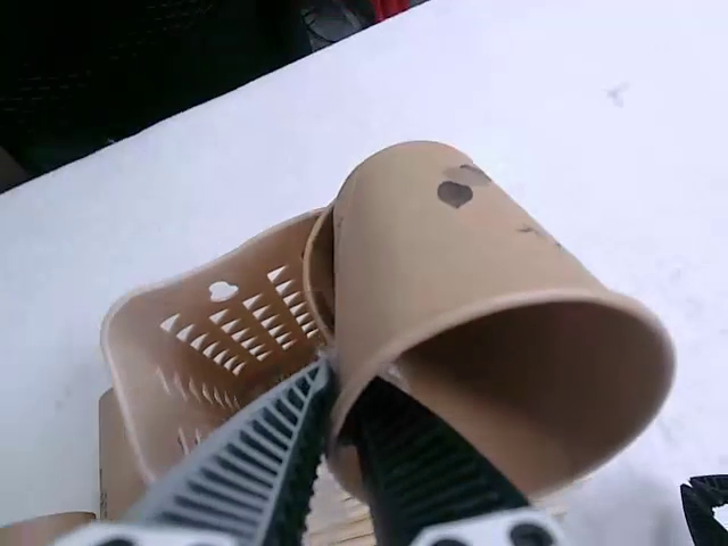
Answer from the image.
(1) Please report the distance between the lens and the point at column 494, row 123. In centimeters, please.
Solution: About 39.0 centimeters from the camera.
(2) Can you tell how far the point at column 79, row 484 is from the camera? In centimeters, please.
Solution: Estimated at 31.3 centimeters.
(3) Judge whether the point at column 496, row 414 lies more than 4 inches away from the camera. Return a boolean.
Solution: true
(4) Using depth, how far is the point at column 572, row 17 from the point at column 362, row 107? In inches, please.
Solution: 7.5 inches
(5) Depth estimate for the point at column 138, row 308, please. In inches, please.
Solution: About 8.0 inches from the camera.
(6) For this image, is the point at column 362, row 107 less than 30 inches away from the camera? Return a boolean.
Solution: true
